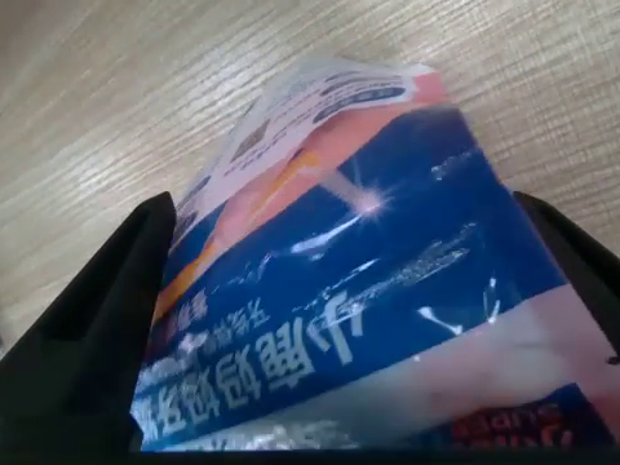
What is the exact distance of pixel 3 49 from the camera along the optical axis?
0.810 feet

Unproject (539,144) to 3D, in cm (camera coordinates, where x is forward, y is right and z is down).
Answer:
(14.4, 7.8, -3.0)

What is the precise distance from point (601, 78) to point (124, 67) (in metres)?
0.204

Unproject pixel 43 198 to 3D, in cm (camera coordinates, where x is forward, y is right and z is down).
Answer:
(27.0, -17.2, -2.2)

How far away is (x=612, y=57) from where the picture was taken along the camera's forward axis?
0.129m

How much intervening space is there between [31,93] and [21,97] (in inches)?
0.46

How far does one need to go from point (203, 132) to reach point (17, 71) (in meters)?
0.139

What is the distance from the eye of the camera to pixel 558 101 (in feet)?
0.453

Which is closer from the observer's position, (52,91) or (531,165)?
(531,165)

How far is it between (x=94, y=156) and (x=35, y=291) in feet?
0.438

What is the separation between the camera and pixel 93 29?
0.698 feet

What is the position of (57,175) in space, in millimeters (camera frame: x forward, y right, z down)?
(257, -155, -36)

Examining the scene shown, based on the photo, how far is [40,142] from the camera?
0.840 feet

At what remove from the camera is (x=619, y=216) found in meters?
0.140

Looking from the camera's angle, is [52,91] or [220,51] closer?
[220,51]

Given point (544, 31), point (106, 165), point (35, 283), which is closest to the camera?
point (544, 31)

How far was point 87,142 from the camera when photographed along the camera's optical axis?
238mm

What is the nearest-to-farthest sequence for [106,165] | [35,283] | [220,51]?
[220,51] → [106,165] → [35,283]

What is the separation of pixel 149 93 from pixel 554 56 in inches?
6.92

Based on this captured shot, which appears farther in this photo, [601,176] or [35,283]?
[35,283]

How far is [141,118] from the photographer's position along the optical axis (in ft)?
0.707

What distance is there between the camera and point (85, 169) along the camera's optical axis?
0.803 ft

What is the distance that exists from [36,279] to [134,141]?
0.153 meters
